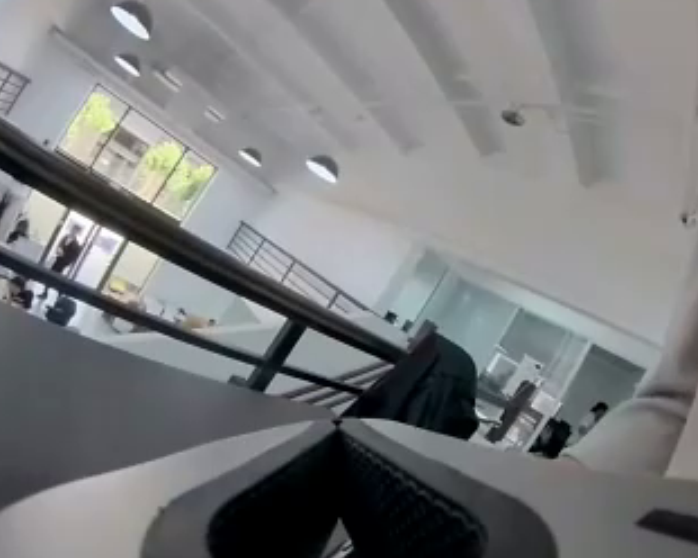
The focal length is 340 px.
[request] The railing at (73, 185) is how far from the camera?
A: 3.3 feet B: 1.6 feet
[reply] B
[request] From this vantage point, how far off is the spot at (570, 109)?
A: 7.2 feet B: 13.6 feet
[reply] A
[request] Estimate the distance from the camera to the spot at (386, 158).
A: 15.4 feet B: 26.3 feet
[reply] A
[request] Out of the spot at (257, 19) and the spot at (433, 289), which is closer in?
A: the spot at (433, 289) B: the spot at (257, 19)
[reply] B
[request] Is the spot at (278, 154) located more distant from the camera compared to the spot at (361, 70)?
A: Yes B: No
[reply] A
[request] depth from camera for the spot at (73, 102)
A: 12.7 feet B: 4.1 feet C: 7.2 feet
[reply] A
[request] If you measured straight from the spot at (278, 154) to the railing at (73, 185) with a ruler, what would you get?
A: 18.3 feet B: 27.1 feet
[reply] A
